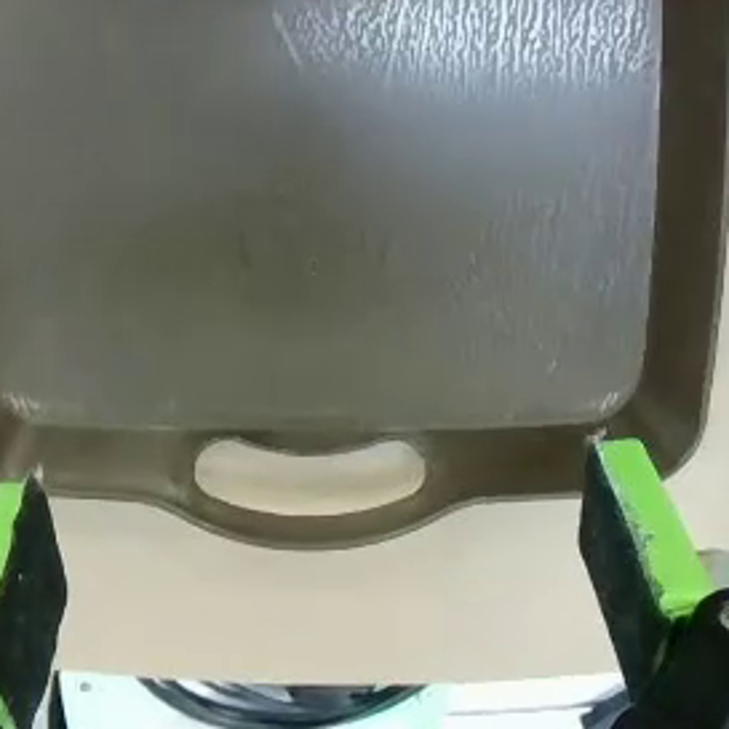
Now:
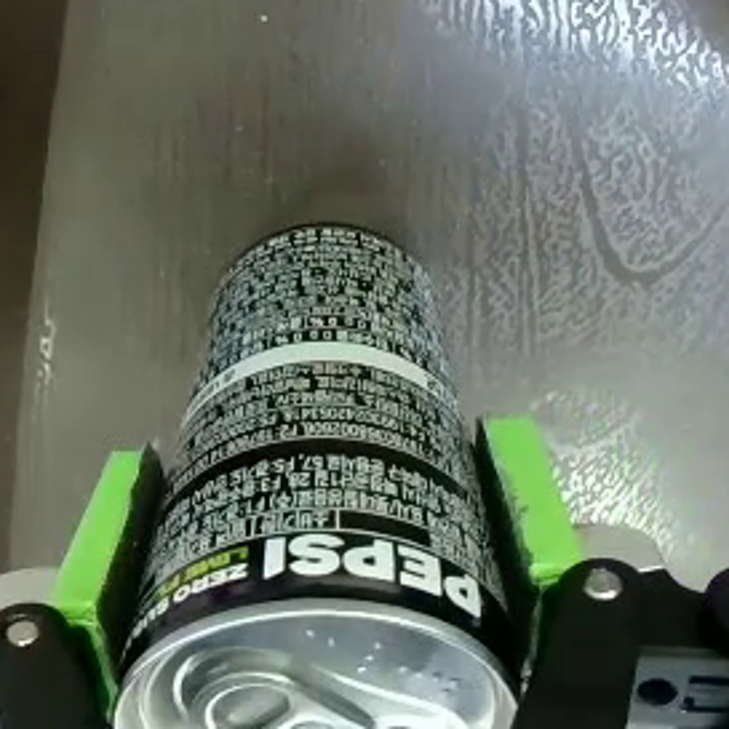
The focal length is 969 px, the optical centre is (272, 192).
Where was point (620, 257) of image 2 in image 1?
out of view
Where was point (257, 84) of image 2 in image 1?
out of view
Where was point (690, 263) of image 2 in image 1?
out of view
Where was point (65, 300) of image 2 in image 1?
out of view
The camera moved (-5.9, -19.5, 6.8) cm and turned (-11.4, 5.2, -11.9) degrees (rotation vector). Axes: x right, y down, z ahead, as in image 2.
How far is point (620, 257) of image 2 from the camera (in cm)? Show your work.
Match in image 1: out of view, so can't triangulate
Depth by eye ~ 21.2 cm
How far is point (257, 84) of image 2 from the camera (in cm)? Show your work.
Match in image 1: out of view, so can't triangulate
Depth by eye ~ 20.0 cm
